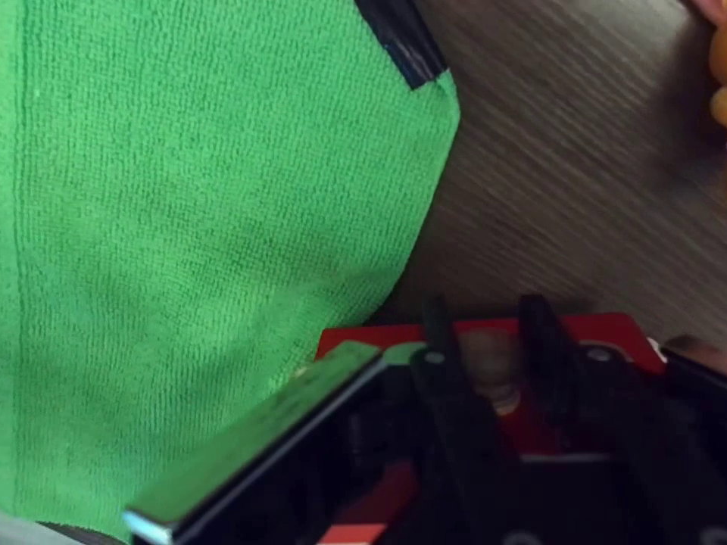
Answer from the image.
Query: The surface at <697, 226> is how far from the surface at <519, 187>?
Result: 6.8 cm
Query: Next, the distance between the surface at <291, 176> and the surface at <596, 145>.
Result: 10.9 cm
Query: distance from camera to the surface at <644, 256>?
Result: 20.5 cm
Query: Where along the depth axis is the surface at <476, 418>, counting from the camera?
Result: 9.6 cm
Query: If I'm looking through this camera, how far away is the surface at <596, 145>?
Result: 19.1 cm
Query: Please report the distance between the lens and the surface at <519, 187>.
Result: 20.0 cm
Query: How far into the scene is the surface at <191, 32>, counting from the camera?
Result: 18.9 cm
